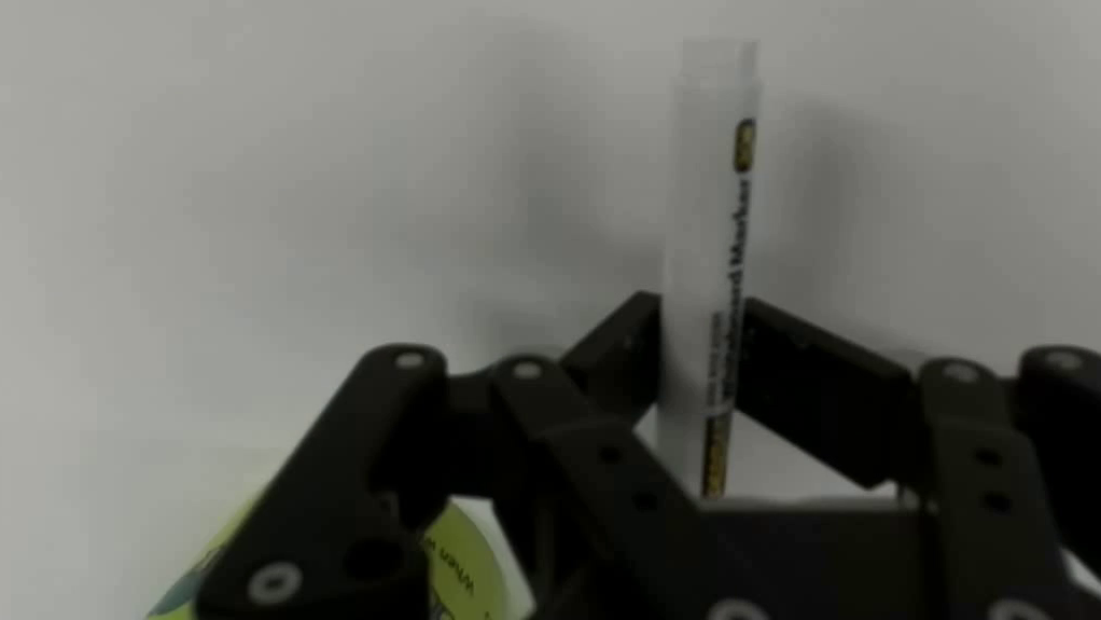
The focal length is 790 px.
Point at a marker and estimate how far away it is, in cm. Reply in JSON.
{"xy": [715, 221], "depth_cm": 13.6}
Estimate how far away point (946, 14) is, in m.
0.164
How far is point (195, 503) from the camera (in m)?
0.228
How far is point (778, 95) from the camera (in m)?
0.174
